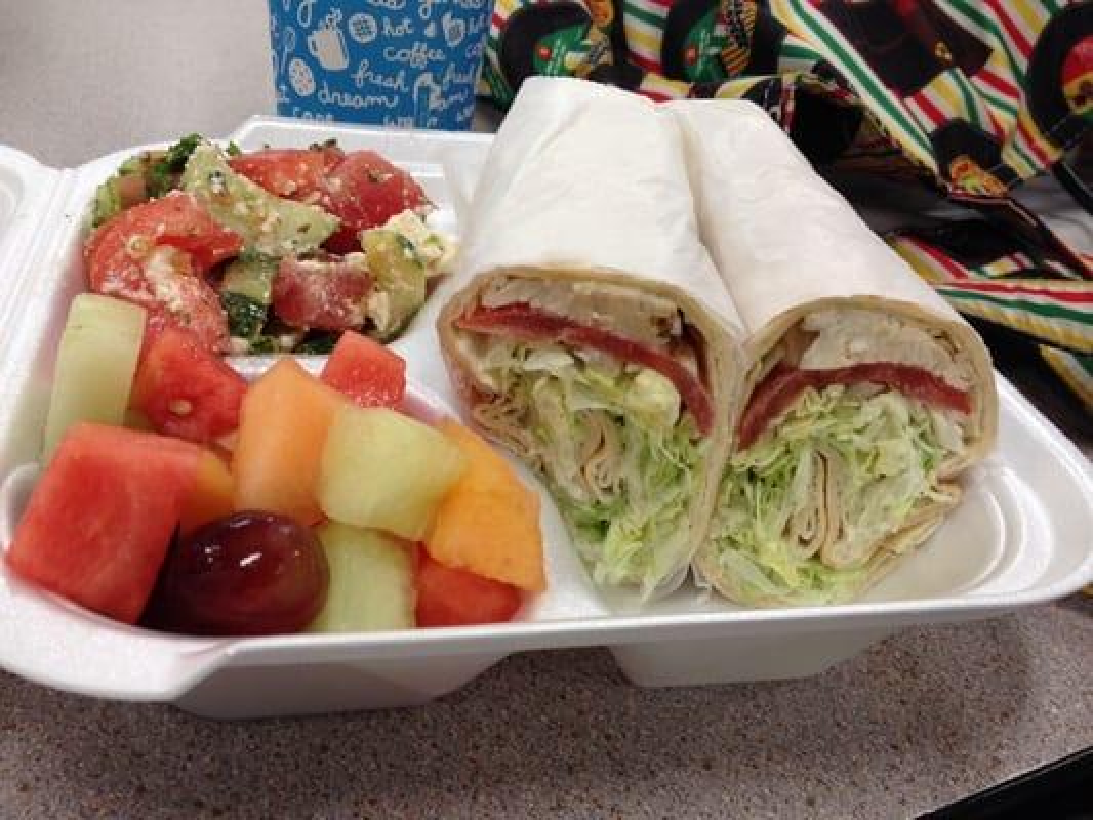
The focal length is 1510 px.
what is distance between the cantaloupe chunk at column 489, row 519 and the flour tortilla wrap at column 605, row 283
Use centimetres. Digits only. 5.5
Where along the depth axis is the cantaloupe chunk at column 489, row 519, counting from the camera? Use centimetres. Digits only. 29.8
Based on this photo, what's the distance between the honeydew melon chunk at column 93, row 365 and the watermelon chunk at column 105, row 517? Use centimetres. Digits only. 3.8
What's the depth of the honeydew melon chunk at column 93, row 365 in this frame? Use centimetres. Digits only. 29.7
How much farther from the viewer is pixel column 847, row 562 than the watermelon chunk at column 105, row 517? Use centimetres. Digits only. 6.8
